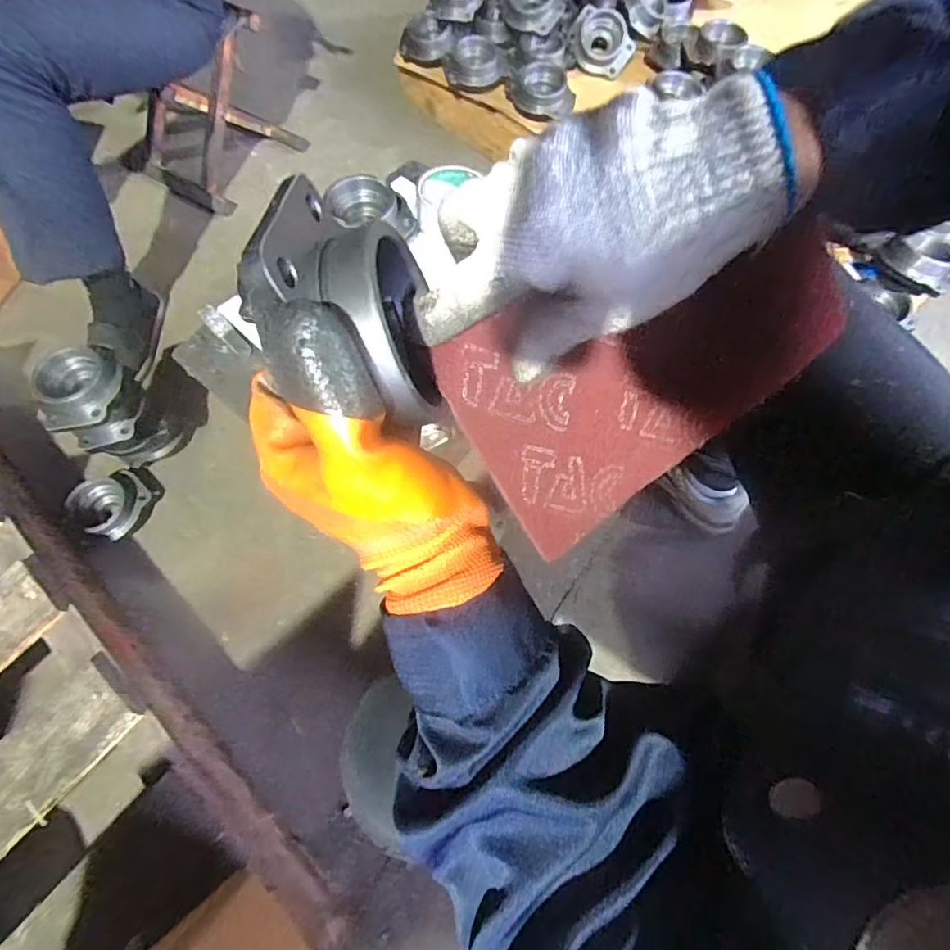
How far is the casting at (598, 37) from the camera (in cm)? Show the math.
Endpoints: (602, 6), (603, 78)
Physical size ≈ 13.2 cm
Apparent size = √((603 − 602)² + (78 − 6)²) = 72 px
Focal length ≈ 540 px
Distance = focal length × physical size ÷ apparent size = 540 × 13.2 ÷ 72 = 99.0 cm
